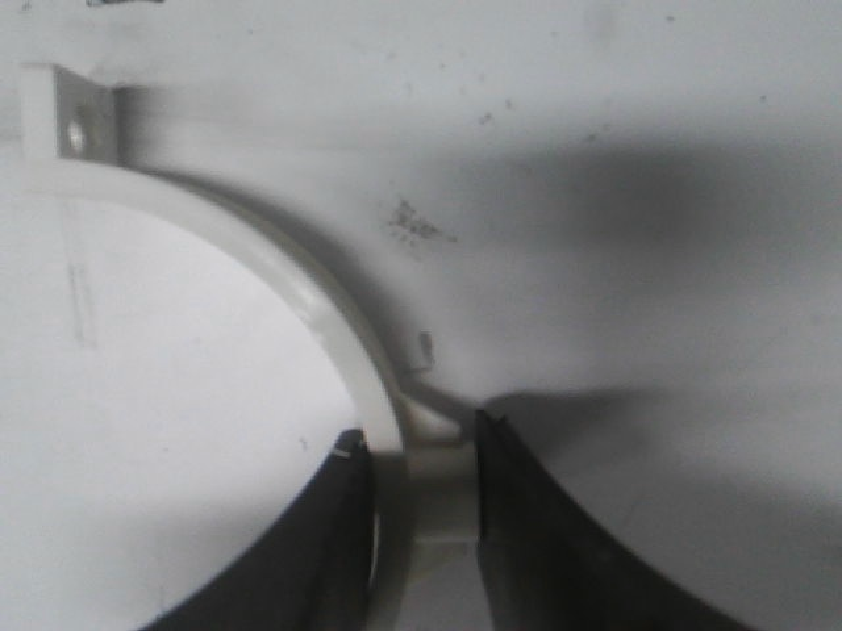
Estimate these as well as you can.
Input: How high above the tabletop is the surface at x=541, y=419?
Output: Its height is 0 millimetres.
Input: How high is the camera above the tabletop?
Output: It's 128 millimetres up.
